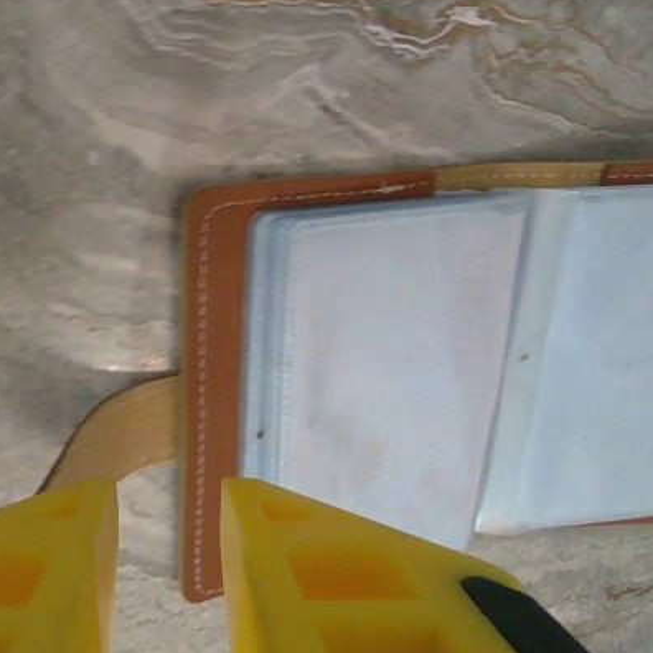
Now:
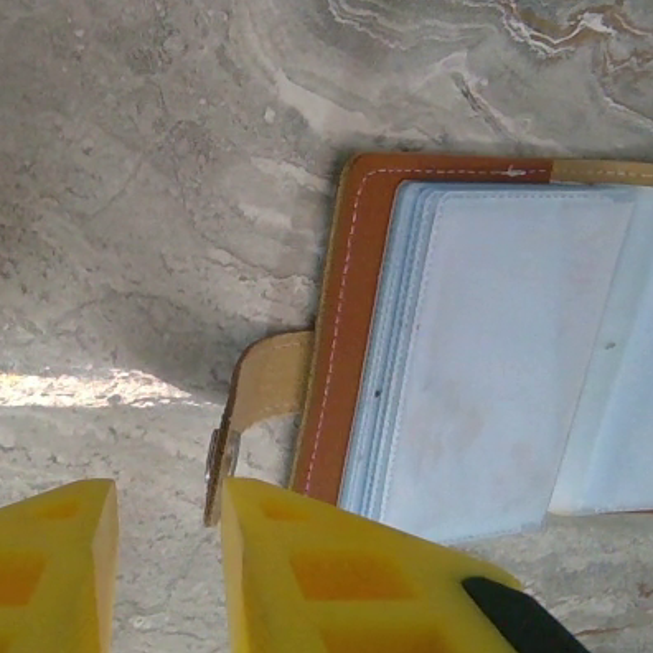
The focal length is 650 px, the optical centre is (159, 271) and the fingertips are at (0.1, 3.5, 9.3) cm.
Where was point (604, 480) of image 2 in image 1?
[537, 496]
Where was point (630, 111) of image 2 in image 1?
[526, 106]
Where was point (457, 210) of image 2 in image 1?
[318, 239]
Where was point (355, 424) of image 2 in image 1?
[239, 466]
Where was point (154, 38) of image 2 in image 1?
out of view
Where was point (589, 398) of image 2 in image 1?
[509, 414]
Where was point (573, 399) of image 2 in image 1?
[486, 419]
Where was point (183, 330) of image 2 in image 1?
[34, 388]
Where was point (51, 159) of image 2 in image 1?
out of view
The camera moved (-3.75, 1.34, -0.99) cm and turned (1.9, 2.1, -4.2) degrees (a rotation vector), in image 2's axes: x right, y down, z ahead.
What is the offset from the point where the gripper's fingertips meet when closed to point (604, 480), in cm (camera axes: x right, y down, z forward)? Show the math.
In image 1: (537, 496)
Lens distortion: small
Corrected for the turn = (537, 496) rotated by (-1.9, -2.1, 4.2) degrees = (492, 542)
Parallax in x = 492 - 604 = -112 px
Pixels from centre = 492 - 159 = 333 px
Depth = (focal length * move right - pixels from centre * move ahead) / parallax = (650 * (-3.75) - 333 * (-0.99)) / (-112) = (-2437.5 - (-329.67)) / (-112) = -2107.83 / (-112) = 18.8 cm
Right of the camera ~ 13.1 cm
Down from the camera ~ 6.1 cm
Offset = (right, down, depth) - fingertips = (13.1, 6.1, 18.8) - (0.1, 3.5, 9.3) = (13.0, 2.6, 9.5) cm
Would the fingertips close on that exact spot? no
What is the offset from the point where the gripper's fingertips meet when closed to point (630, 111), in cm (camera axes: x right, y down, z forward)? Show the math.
In image 1: (526, 106)
Lens distortion: small
Corrected for the turn = (526, 106) rotated by (-1.9, -2.1, 4.2) degrees = (503, 157)
Parallax in x = 503 - 630 = -127 px
Pixels from centre = 503 - 159 = 344 px
Depth = (focal length * move right - pixels from centre * move ahead) / parallax = (650 * (-3.75) - 344 * (-0.99)) / (-127) = (-2437.5 - (-340.56)) / (-127) = -2096.94 / (-127) = 16.5 cm
Right of the camera = (x - centre x) * depth / focal length = (630 - 159) * 16.5 / 650 = 12.0 cm
Down from the camera = (y - centre y) * depth / focal length = (111 - 271) * 16.5 / 650 = -4.1 cm
Offset = (right, down, depth) - fingertips = (12.0, -4.1, 16.5) - (0.1, 3.5, 9.3) = (11.9, -7.6, 7.2) cm
Would the fingertips close on that exact spot? no
